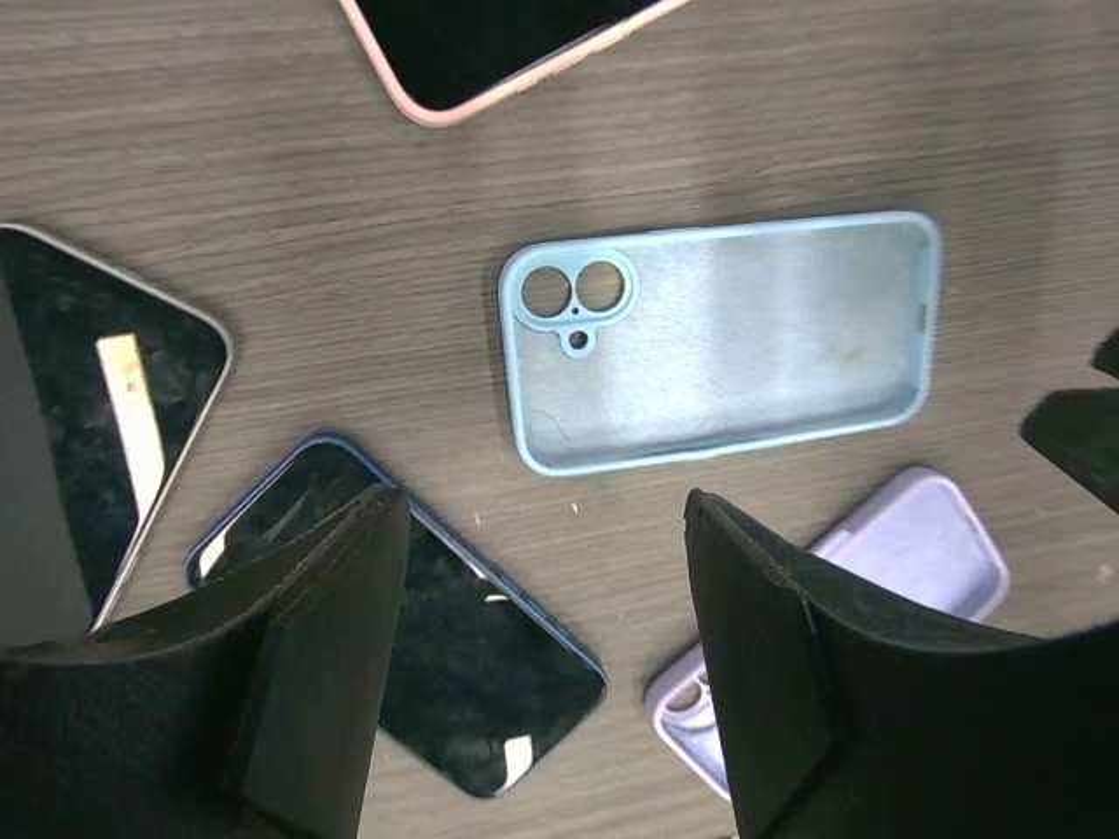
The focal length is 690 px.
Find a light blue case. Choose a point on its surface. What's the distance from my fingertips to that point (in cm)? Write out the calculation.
Where the fingertips would meet: pixel (545, 507), depth ≈ 14.9 cm
Light blue case: pixel (747, 336), depth ≈ 23.9 cm
Ahead = object depth - fingertip depth = 23.9 - 14.9 = 9.0 cm
Right of the fingertips ≈ 6.8 cm
Down from the fingertips ≈ -4.8 cm
Total distance = √(ahead² + right² + down²) = √(9.0² + 6.8² + (-4.8)²) = 12.3 cm
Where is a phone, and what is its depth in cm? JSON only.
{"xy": [492, 682], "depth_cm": 24.9}
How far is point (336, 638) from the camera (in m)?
0.101
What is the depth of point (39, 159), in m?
0.184
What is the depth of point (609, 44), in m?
0.197
